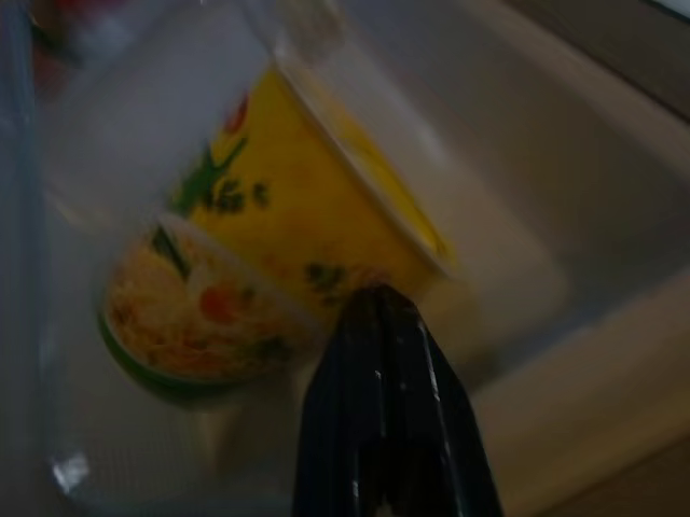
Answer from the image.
between the yellow instant noodle cup at (270, 247) and the spot at (363, 386) which is further from camera
Options: the yellow instant noodle cup at (270, 247) | the spot at (363, 386)
the yellow instant noodle cup at (270, 247)

What depth does the camera see the spot at (260, 361) at?
Options: 0.204m | 0.100m | 0.414m
0.100m

the depth at the spot at (317, 155)?
Options: 0.092m | 0.196m
0.092m

